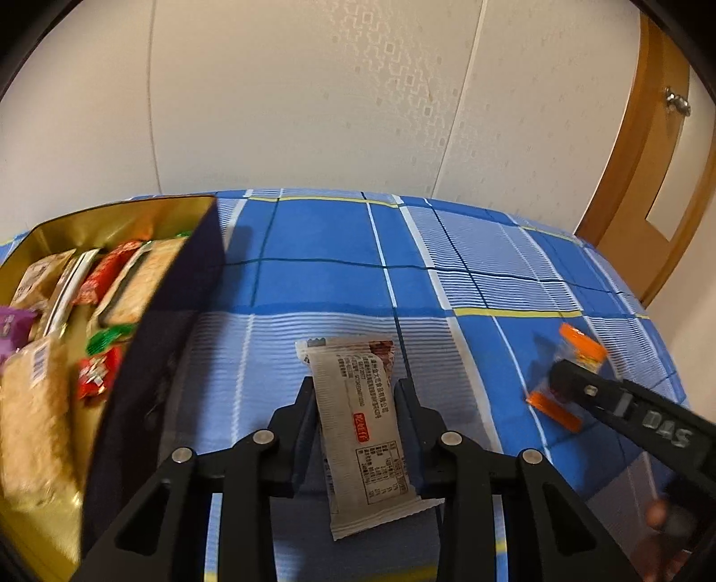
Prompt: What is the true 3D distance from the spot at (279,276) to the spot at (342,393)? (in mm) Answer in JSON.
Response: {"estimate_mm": 112}

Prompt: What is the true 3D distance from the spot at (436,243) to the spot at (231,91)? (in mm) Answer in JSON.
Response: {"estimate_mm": 290}

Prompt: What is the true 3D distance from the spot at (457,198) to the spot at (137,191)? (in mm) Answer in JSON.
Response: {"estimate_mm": 474}

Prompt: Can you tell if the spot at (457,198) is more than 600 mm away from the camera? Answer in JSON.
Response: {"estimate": false}

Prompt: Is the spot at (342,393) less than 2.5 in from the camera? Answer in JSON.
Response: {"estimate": false}

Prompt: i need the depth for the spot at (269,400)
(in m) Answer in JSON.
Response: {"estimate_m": 0.131}

